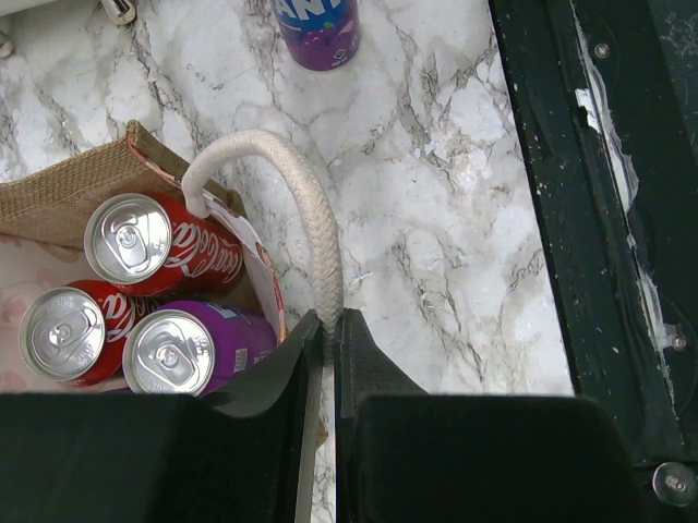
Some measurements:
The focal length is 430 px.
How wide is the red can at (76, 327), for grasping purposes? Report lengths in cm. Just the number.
6.0
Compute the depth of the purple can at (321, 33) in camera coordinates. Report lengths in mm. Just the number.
321
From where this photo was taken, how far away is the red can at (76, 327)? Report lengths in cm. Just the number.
24.3
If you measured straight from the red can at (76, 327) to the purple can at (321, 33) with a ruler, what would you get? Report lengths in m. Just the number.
0.262
